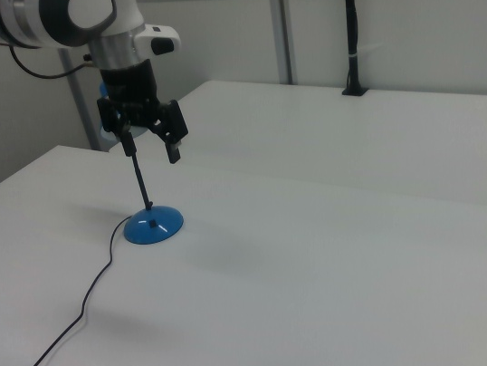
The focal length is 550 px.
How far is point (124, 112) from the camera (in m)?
0.858
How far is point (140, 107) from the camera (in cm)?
84.7
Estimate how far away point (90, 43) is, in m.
0.772
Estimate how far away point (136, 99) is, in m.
0.820
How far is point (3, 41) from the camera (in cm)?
72.5
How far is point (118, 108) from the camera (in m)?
0.871
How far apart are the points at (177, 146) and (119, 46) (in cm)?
18.1
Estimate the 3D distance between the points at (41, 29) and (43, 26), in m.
0.008
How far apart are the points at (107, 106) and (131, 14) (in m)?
0.174
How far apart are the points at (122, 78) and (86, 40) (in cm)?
9.8
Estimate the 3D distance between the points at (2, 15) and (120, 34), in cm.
14.7
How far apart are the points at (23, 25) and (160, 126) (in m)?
0.245
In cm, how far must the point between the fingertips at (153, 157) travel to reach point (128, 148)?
4.6
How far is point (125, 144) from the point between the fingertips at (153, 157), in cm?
5.1
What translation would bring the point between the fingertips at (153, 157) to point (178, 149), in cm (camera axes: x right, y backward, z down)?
4.8, 3.3, -1.0
